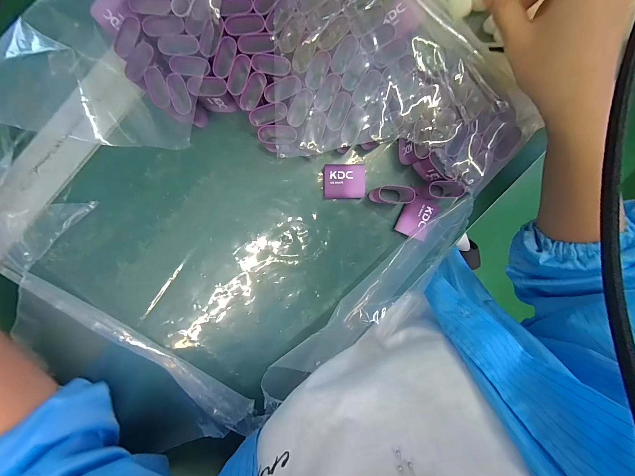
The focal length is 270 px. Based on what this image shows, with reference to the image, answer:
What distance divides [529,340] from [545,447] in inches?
3.90

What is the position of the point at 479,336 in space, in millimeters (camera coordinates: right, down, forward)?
(131, 80, 218)

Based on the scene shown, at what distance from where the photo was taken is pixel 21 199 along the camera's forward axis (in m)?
0.283

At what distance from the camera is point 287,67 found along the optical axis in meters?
0.237

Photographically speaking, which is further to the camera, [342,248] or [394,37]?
[342,248]

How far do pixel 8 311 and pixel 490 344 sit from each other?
0.467m

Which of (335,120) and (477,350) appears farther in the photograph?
(335,120)

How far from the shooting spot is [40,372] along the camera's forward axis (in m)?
0.287

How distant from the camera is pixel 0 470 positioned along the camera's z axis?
0.218 metres

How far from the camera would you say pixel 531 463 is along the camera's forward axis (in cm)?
14.2

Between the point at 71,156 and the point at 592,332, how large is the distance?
1.647 ft

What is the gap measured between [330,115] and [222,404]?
322mm

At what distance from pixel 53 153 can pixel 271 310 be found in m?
0.279

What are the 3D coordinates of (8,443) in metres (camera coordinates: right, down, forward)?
(-0.259, 0.172, 0.226)

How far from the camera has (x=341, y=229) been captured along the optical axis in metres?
0.306

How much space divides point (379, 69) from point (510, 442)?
0.286 m

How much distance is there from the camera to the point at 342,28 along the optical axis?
234mm

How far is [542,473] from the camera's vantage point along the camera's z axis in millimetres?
137

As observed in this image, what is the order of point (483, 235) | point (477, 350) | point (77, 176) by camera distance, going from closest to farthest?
1. point (477, 350)
2. point (77, 176)
3. point (483, 235)

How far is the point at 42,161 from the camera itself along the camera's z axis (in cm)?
27.7

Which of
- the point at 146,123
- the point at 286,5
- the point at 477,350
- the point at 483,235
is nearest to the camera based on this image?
the point at 477,350

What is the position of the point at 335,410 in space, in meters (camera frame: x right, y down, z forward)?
(0.014, 0.135, 0.210)

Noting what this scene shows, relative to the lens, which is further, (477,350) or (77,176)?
(77,176)
